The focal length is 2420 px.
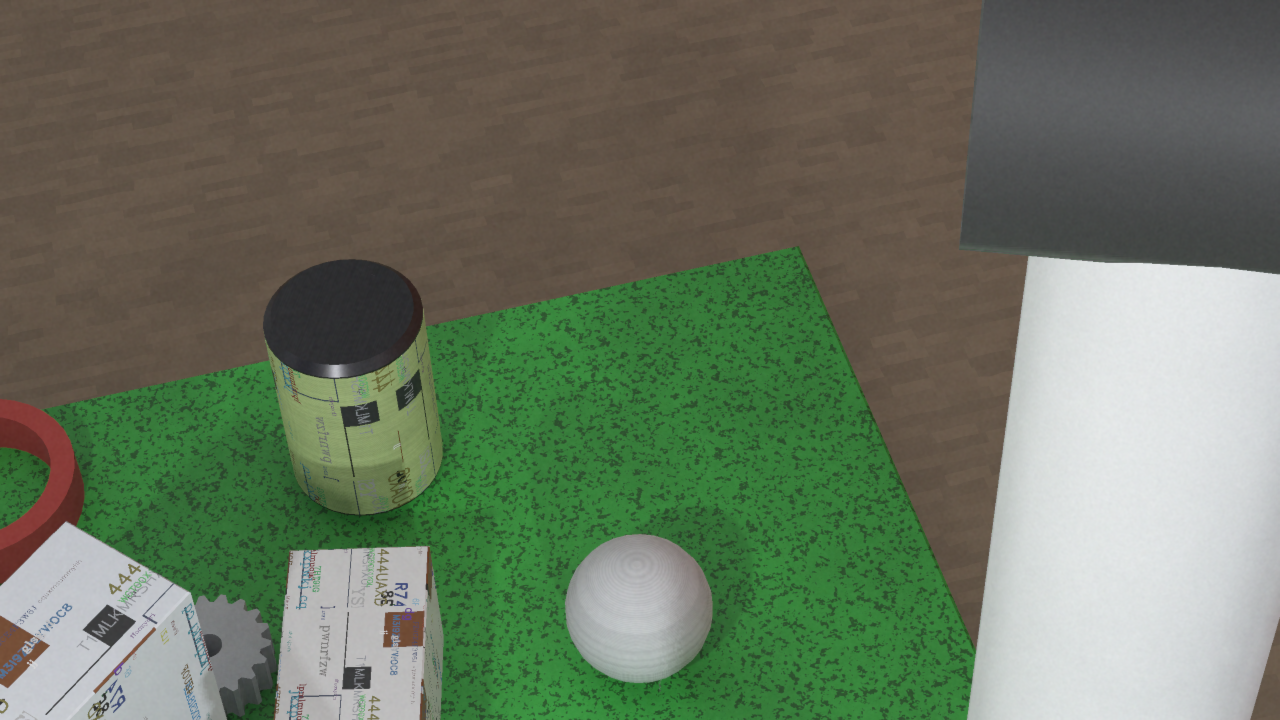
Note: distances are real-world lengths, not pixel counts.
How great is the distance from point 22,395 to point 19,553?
97.0cm

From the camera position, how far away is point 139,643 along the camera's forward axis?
0.914 metres

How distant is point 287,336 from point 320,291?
0.100 feet

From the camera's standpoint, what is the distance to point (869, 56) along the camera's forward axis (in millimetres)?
2339

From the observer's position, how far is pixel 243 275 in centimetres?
216.9

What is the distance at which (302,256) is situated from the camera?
2183mm

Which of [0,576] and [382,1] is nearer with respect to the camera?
[0,576]

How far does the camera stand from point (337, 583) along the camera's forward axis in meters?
1.058

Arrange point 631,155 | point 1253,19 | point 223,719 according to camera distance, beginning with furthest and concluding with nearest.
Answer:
point 631,155, point 223,719, point 1253,19

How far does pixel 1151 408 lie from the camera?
485mm

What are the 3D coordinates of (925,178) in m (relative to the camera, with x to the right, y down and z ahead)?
(0.263, -0.167, 2.226)

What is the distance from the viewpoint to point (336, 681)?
1.024 metres

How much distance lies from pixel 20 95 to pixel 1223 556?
6.497 ft

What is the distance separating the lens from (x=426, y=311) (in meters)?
2.134

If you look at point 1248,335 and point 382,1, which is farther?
point 382,1

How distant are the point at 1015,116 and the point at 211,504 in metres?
0.815

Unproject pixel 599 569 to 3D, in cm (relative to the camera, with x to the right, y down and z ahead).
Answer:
(-1.8, 9.3, 107.0)

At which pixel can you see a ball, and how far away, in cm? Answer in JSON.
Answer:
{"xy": [638, 608], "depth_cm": 105.8}
